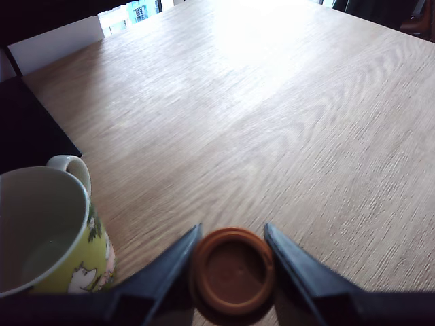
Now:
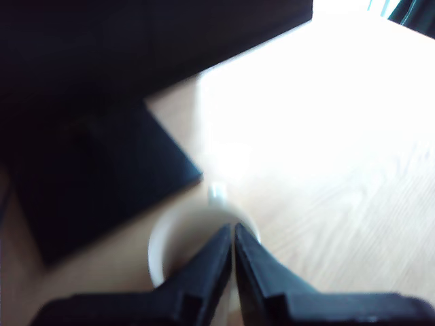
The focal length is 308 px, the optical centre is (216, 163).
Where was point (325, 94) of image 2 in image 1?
[229, 68]
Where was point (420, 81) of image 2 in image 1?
[326, 51]
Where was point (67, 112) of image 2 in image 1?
out of view
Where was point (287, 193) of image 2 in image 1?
[174, 166]
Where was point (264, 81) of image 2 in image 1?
[165, 61]
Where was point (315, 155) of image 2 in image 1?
[210, 126]
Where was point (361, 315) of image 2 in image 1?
on the gripper
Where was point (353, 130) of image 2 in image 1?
[253, 99]
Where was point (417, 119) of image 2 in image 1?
[320, 85]
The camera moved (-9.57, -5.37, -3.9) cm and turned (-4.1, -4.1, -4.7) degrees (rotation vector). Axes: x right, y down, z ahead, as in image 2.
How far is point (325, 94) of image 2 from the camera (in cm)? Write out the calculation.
Match in image 1: (229, 68)
Lens distortion: small
Without the rotation = (229, 68) rotated by (4.1, 4.1, 4.7) degrees = (261, 45)
Parallax in x = 261 - 325 = -64 px
Pixels from centre = 261 - 216 = 45 px
Depth = (focal length * move right - pixels from centre * move ahead) / parallax = (308 * (-9.57) - 45 * (-3.9)) / (-64) = (-2947.56 - (-175.5)) / (-64) = -2772.06 / (-64) = 43.3 cm
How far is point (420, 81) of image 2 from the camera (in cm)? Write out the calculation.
Match in image 1: (326, 51)
Lens distortion: small
Without the rotation = (326, 51) rotated by (4.1, 4.1, 4.7) degrees = (366, 32)
Parallax in x = 366 - 420 = -54 px
Pixels from centre = 366 - 216 = 150 px
Depth = (focal length * move right - pixels from centre * move ahead) / parallax = (308 * (-9.57) - 150 * (-3.9)) / (-54) = (-2947.56 - (-585)) / (-54) = -2362.56 / (-54) = 43.8 cm
